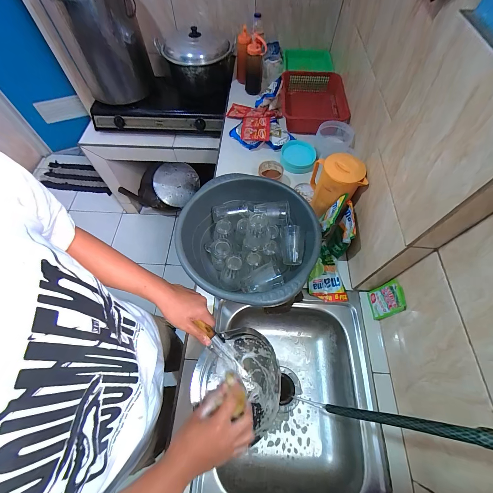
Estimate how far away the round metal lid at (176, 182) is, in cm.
167.1
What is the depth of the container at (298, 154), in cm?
90.3
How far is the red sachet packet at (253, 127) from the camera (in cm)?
96.4
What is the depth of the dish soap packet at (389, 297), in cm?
59.4
